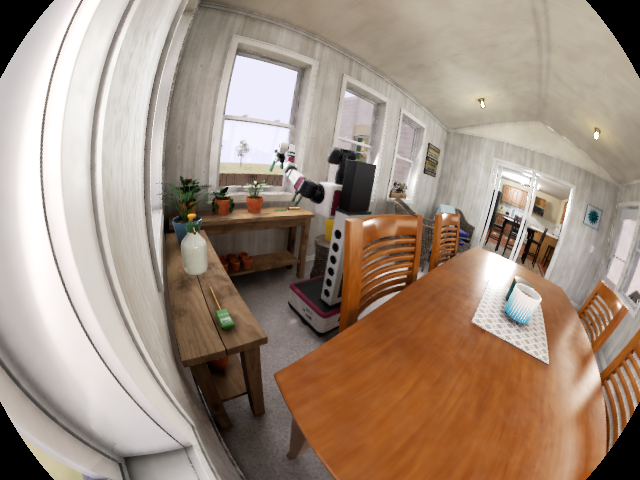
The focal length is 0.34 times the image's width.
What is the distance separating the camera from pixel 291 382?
1.056 ft

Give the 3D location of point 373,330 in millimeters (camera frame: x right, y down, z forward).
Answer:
(130, 219, 482)

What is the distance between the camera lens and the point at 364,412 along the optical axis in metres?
0.275

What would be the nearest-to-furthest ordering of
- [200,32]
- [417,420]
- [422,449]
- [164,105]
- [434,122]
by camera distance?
[422,449] < [417,420] < [164,105] < [200,32] < [434,122]

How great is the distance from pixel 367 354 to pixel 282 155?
145.5 centimetres

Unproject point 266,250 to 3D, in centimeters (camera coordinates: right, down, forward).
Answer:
(-53.1, 10.4, 209.8)

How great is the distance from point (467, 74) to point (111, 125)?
10.760 feet

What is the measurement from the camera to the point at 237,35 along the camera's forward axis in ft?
3.540

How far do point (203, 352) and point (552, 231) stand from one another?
11.386 metres

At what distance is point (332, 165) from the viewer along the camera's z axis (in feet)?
7.228

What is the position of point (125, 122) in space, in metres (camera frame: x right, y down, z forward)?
(-0.270, -0.163, 0.180)

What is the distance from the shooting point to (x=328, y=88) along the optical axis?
5.934 feet

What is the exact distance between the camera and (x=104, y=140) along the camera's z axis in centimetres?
11.9

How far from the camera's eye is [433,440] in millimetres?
209

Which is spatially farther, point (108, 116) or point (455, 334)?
point (455, 334)

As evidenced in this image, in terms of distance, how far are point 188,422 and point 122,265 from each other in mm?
257

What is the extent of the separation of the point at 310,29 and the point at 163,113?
1554mm

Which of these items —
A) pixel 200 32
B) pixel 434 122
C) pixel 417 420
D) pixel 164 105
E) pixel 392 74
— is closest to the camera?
pixel 417 420

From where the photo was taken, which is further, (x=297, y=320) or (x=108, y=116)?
(x=297, y=320)

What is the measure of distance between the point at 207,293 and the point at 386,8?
2.381 meters

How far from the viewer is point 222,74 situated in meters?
1.191

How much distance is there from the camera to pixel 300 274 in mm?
2087

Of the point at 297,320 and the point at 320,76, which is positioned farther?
the point at 320,76
